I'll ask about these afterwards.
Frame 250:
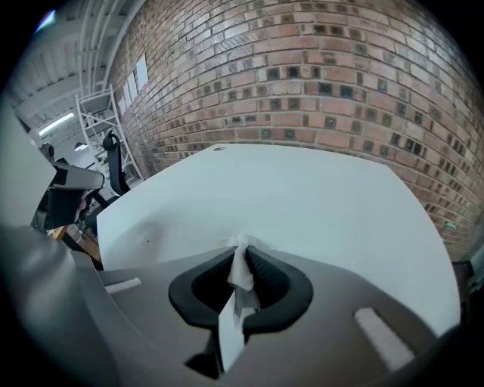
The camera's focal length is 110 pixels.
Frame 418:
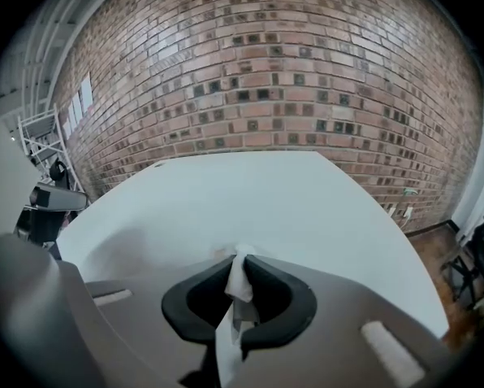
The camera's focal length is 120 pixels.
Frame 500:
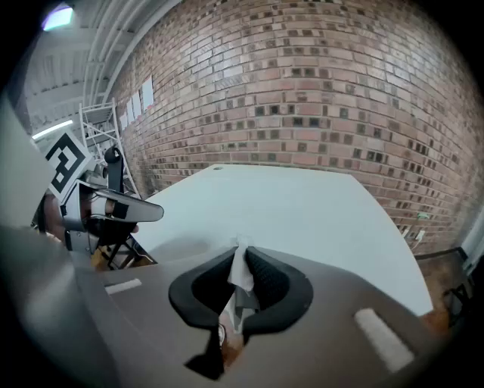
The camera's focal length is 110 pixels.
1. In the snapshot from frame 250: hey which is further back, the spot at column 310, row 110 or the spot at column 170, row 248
The spot at column 310, row 110.
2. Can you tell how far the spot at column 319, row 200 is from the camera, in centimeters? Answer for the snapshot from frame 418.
19.2 cm.
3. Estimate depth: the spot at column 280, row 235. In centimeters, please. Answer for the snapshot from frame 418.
14.4 cm.
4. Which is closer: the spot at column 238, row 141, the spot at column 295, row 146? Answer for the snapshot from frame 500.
The spot at column 295, row 146.
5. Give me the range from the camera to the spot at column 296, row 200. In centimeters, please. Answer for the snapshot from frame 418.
19.9 cm.
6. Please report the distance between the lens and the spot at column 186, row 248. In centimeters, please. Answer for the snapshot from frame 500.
19.1 cm.
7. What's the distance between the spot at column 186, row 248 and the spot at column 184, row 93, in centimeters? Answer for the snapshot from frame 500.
92.3 cm.
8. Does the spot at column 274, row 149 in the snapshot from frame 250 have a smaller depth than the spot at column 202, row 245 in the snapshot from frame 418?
Nope.
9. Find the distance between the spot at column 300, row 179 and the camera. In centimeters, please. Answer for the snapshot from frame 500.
42.5 cm.
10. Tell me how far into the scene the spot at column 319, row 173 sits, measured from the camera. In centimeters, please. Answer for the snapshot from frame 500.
47.3 cm.
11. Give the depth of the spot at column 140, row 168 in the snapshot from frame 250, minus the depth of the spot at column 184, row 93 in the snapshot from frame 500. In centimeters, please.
97.6 cm.
